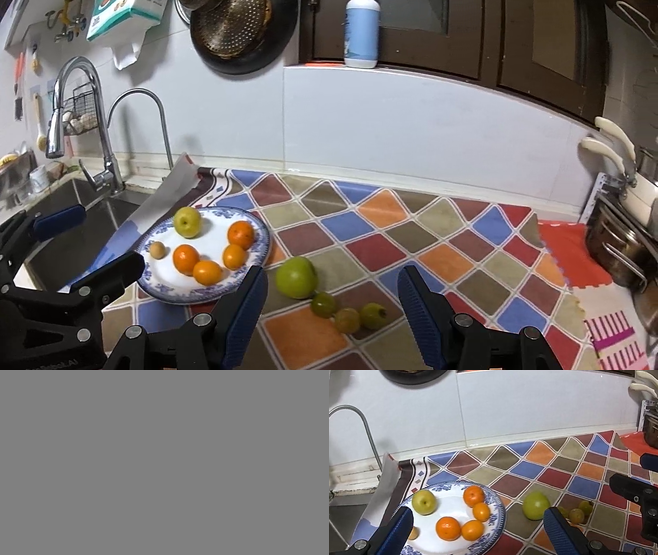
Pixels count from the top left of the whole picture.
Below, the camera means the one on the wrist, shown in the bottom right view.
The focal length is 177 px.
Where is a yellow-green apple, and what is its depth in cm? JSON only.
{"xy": [423, 502], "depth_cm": 30.7}
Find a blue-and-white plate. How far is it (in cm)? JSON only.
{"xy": [497, 523], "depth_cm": 27.7}
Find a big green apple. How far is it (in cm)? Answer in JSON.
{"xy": [536, 505], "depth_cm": 26.9}
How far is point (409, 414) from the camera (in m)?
0.434
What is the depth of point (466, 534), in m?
0.251
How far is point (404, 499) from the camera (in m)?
0.357
